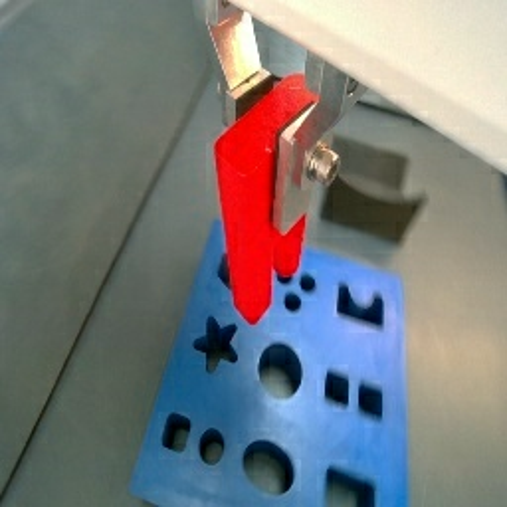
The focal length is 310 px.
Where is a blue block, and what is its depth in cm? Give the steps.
Location: (335, 329)
Endpoints: (169, 364), (405, 364)
Apparent size = 405 − 169 = 236 px
Real size ≈ 23.6 cm
Depth = focal length × real size / apparent size = 310 × 23.6 / 236 = 31.0 cm
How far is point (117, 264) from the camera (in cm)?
40.6
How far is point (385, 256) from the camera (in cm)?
43.1
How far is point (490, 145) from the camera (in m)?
0.061
